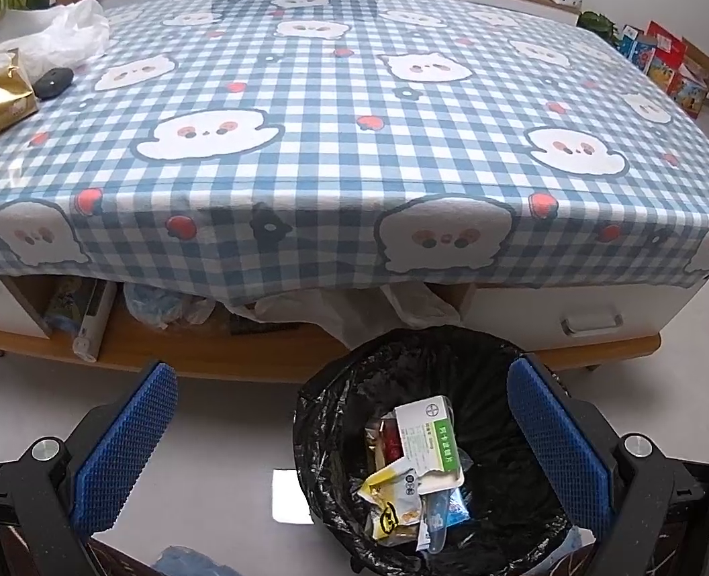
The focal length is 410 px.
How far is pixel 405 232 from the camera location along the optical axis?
0.294m

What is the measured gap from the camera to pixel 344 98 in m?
0.352

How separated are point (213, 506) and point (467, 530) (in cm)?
36.2

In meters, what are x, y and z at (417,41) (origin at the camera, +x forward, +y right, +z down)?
(0.464, 0.086, -0.318)

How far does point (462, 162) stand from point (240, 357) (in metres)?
0.367

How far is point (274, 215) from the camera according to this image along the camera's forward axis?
274 millimetres

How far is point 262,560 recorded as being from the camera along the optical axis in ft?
1.628

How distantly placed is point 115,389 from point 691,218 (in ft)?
2.773

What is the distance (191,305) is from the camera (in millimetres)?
512

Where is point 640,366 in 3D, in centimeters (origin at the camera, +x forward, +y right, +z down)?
(72.1, 60.9, 18.2)

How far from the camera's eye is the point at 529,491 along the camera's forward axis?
1.297ft

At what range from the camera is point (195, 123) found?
31.7 centimetres

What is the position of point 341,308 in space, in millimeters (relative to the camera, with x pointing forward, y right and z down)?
(474, -15, 23)

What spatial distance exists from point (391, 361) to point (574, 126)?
31.8 cm

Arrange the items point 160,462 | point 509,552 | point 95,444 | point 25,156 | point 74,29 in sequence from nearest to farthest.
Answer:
1. point 95,444
2. point 25,156
3. point 509,552
4. point 74,29
5. point 160,462

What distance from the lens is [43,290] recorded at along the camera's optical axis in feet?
1.532

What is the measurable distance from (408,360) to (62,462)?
0.413 metres

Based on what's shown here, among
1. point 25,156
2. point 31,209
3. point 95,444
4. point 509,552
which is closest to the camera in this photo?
point 95,444

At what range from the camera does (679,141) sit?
396 millimetres

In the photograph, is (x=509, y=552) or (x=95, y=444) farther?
(x=509, y=552)

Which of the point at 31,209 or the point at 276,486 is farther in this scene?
the point at 276,486

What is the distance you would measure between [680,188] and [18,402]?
3.467 feet

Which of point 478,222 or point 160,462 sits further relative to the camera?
point 160,462
